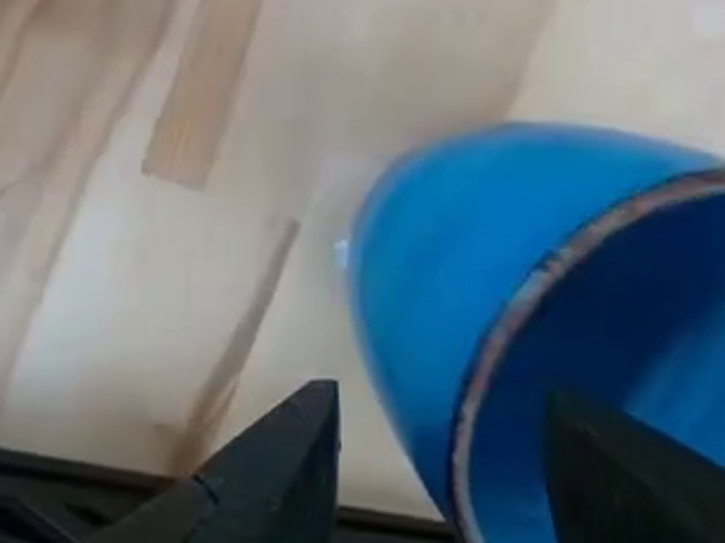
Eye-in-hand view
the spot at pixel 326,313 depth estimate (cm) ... 22
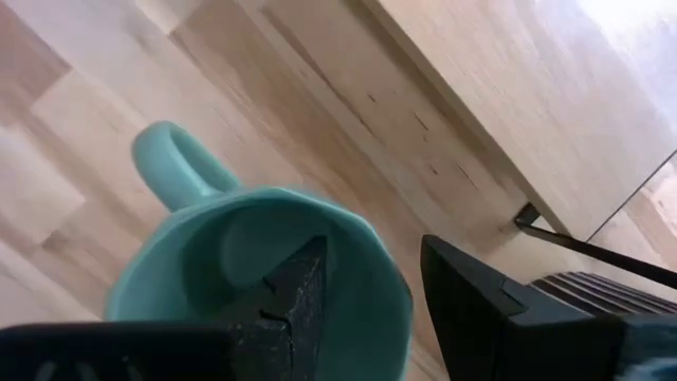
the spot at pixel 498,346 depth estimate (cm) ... 6
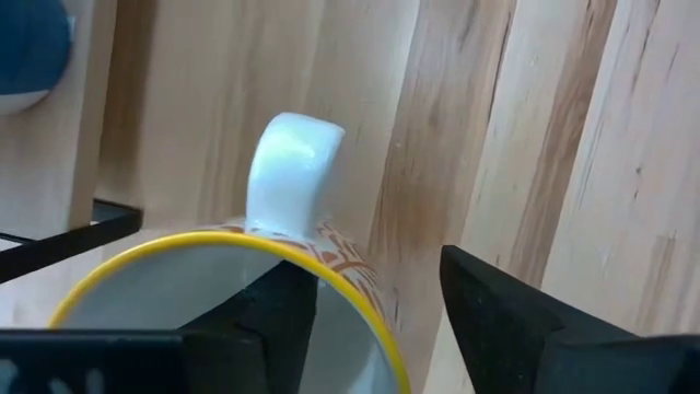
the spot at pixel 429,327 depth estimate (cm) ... 18
